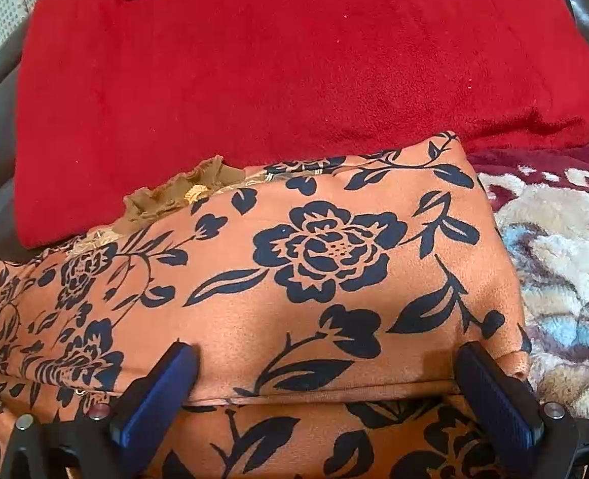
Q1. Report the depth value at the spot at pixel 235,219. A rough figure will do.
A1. 7 inches

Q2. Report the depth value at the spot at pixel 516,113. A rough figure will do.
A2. 8 inches

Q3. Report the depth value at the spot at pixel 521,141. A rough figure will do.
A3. 9 inches

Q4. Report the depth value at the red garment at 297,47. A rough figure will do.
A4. 10 inches

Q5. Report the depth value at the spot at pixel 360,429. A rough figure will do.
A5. 4 inches

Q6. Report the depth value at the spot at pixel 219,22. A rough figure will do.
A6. 10 inches

